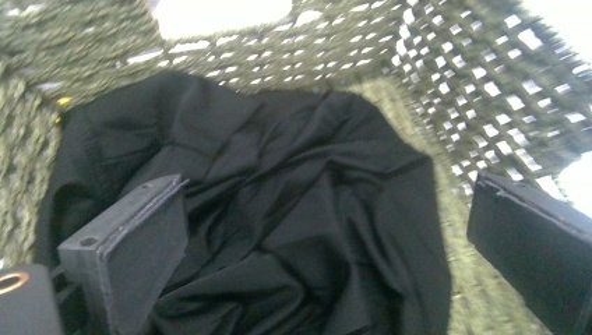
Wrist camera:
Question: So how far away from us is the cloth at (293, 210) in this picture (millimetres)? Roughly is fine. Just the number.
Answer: 161

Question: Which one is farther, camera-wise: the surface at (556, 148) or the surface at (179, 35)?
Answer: surface at (179, 35)

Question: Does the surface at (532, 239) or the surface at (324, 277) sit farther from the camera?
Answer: surface at (324, 277)

